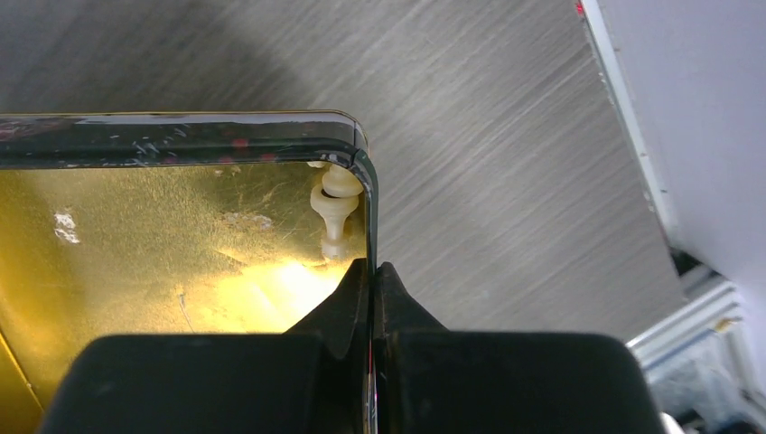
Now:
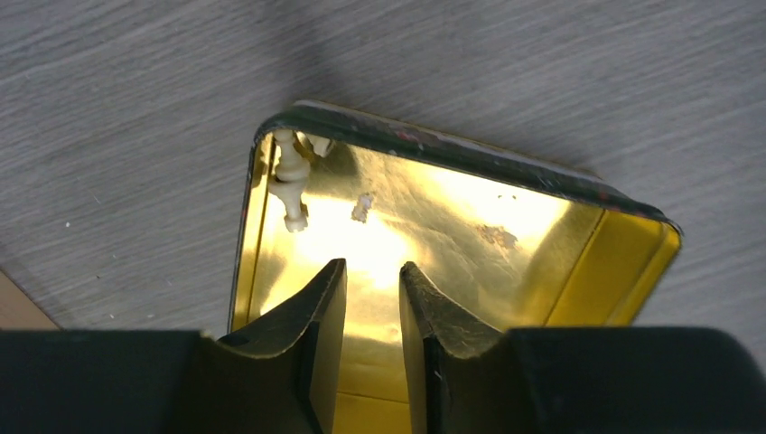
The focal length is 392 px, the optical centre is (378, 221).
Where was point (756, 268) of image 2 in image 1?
[499, 151]
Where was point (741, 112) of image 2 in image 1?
[391, 34]
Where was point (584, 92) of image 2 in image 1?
[238, 77]
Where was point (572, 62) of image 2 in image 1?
[208, 59]
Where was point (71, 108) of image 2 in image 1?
out of view
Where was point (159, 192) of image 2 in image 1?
out of view
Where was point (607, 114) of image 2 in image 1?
[272, 86]
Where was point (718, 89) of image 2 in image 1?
[355, 24]
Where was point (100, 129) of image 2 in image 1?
out of view
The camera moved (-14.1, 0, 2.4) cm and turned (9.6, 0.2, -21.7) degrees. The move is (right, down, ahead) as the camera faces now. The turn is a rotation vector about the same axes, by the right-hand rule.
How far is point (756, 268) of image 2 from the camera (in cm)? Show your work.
In image 1: (499, 151)
Lens distortion: small
Without the rotation = (499, 151) rotated by (-9.6, -0.2, 21.7) degrees = (502, 265)
Parallax in x = 502 - 756 = -254 px
Pixels from centre = 502 - 378 = 124 px
Depth = (focal length * move right - pixels from centre * move ahead) / parallax = (392 * (-14.1) - 124 * 2.4) / (-254) = (-5527.2 - 297.6) / (-254) = -5824.8 / (-254) = 22.9 cm
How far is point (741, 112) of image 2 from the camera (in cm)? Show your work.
In image 1: (391, 34)
Lens distortion: small
Without the rotation = (391, 34) rotated by (-9.6, -0.2, 21.7) degrees = (441, 124)
Parallax in x = 441 - 741 = -300 px
Pixels from centre = 441 - 378 = 63 px
Depth = (focal length * move right - pixels from centre * move ahead) / parallax = (392 * (-14.1) - 63 * 2.4) / (-300) = (-5527.2 - 151.2) / (-300) = -5678.4 / (-300) = 18.9 cm
